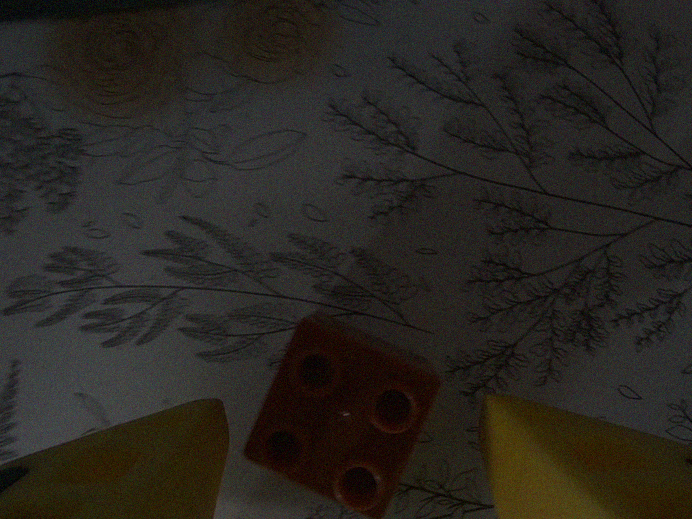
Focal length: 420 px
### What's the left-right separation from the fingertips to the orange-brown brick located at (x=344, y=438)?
left 0.1 inches

